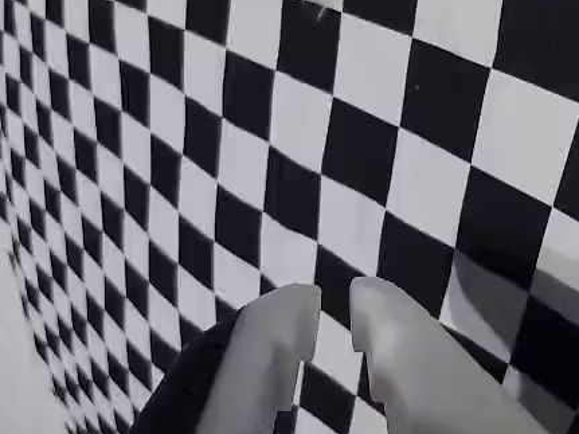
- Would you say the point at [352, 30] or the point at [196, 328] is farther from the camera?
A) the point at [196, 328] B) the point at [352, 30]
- A)
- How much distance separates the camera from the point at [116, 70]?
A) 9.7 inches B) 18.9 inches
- A)
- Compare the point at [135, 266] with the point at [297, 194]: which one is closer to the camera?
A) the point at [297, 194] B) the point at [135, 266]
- A)
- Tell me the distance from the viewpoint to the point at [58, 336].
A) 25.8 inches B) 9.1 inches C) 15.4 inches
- C)
